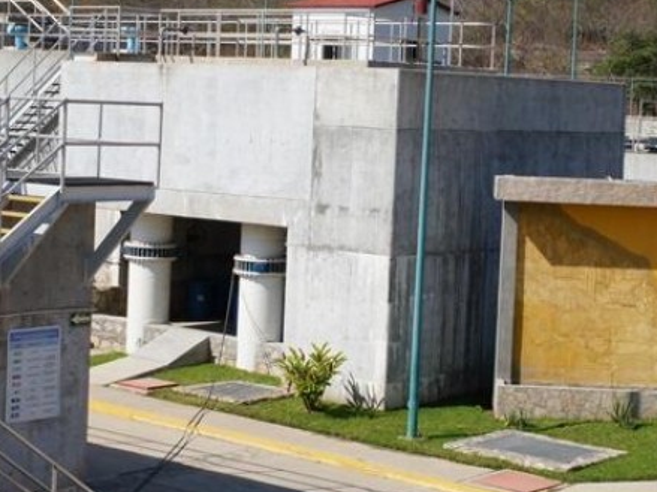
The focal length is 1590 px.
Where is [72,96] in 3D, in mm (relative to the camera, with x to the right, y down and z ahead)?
(-4731, -2766, 29388)

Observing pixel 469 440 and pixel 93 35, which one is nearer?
pixel 469 440

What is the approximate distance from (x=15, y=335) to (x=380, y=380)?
9378 mm

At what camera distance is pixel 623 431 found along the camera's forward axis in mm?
23076

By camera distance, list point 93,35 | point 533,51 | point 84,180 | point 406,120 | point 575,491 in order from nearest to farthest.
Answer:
1. point 84,180
2. point 575,491
3. point 406,120
4. point 93,35
5. point 533,51

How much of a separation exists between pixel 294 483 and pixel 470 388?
6.51m

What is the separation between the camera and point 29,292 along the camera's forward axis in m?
16.3

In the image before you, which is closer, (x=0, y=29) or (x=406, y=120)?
(x=406, y=120)

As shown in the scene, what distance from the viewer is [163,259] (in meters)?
28.5

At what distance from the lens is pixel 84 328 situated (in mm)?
16935

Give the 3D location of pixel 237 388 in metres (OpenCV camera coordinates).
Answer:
(-1.46, 2.28, 25.61)

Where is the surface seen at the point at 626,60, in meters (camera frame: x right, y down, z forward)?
(12.00, -7.47, 63.95)

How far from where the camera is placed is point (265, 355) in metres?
26.8

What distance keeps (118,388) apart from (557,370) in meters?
7.08

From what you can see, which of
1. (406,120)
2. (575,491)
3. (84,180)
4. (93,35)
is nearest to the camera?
(84,180)

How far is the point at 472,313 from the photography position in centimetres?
2606

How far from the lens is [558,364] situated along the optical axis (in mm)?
24049

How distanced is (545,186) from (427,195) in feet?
5.90

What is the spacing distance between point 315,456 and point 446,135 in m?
6.26

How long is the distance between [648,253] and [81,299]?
10246 mm

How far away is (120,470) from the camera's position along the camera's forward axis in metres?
20.5

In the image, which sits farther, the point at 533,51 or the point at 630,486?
the point at 533,51

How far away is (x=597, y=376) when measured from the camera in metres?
24.0
